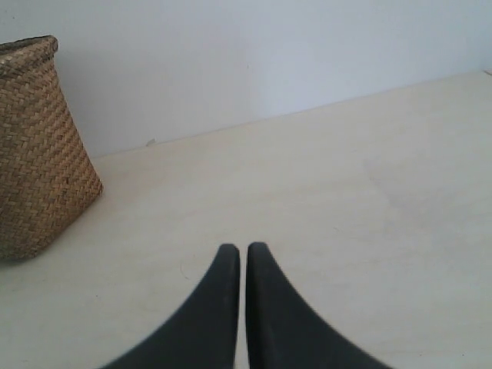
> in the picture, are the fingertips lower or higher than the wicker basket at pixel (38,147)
lower
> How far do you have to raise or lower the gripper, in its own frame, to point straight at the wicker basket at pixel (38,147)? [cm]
down: 7 centimetres
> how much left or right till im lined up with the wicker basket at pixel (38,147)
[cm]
left: 25 centimetres
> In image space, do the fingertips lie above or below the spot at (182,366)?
above
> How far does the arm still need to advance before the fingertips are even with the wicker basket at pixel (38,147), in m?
around 0.35 metres
